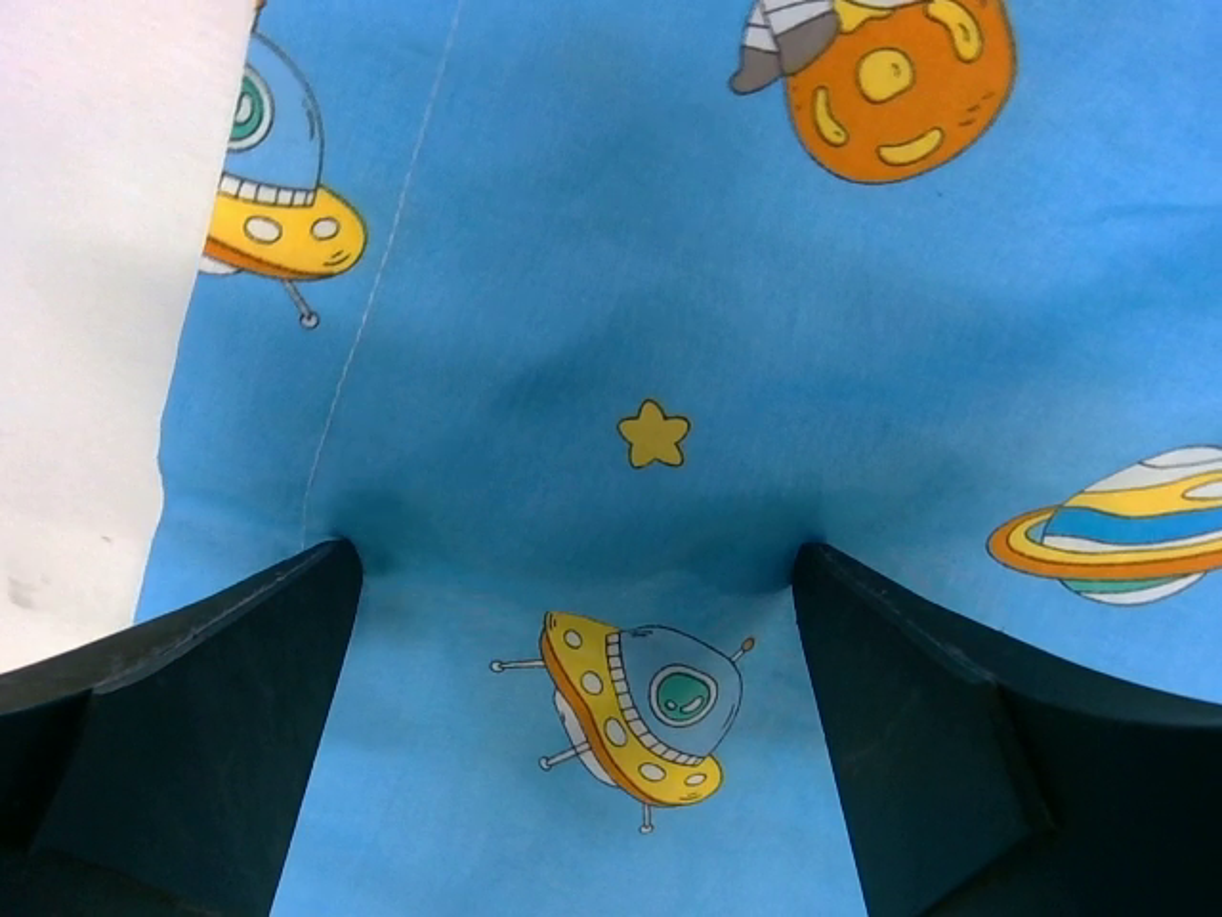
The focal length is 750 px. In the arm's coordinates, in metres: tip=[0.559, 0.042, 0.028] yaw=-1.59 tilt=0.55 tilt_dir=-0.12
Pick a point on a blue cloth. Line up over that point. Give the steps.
Blue cloth: pixel (625, 354)
Where the gripper would land: (576, 555)
Error right in the picture ≈ 0.009 m
Error up in the picture ≈ 0.041 m
Picture right, in the arm's axes = (cos(yaw), sin(yaw)) = (cos(-1.59), sin(-1.59)) = (-0.019, -1.000)
Picture up, in the arm's axes = (-sin(yaw), cos(yaw)) = (1.000, -0.019)
Move = error right × picture right + error up × picture up = 0.009 × (-0.019, -1.000) + 0.041 × (1.000, -0.019) = (0.041, -0.010) m
Target = tip + move = (0.559, 0.042) + (0.041, -0.010) = (0.600, 0.032) m
Distance to move = √(0.041² + (-0.010)²) = 0.042 m
Lined up before moving (within 0.02 m)? 0.042 ≥ 0.02, so no
